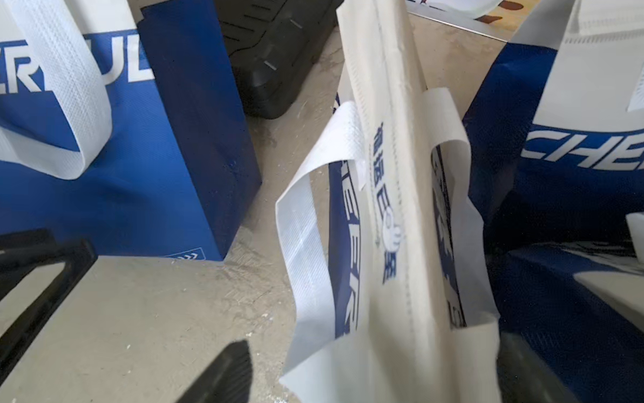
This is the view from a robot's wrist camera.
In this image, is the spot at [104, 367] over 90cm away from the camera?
nope

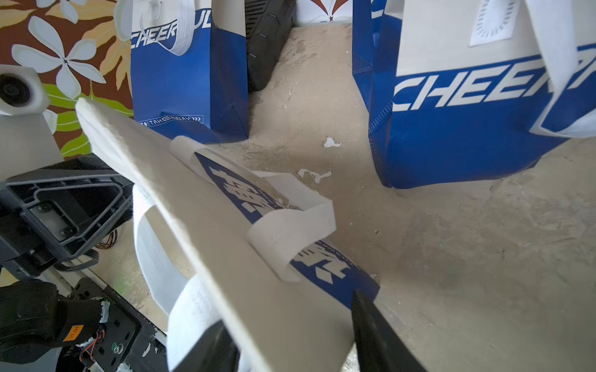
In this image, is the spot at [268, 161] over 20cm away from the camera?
yep

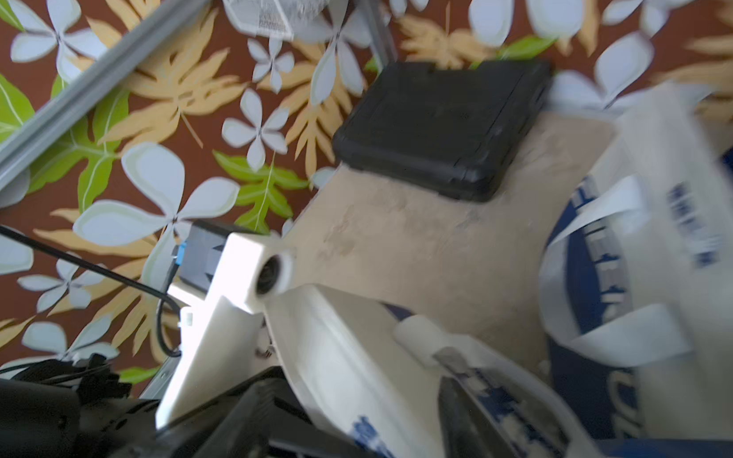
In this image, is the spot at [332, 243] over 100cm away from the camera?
nope

